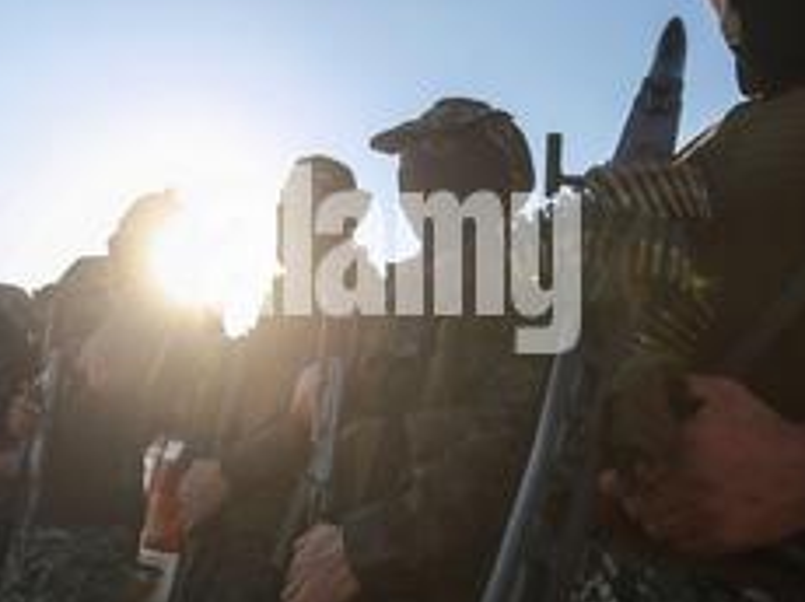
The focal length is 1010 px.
- From this vantage point, how far off is the camouflage cap seen at 460,127? Round it.
- The depth is 156 centimeters.
- what is distance of the spot at pixel 729,309 to the camera
Round it.
- 77 centimeters, roughly.
- Hey, which is nearer the camera, the spot at pixel 470,334 or the spot at pixel 586,344?
- The spot at pixel 586,344 is closer to the camera.
- What is the Euclidean distance between the camouflage cap seen at 460,127 and the spot at pixel 470,334? Round it.
- Just about 37 centimeters.
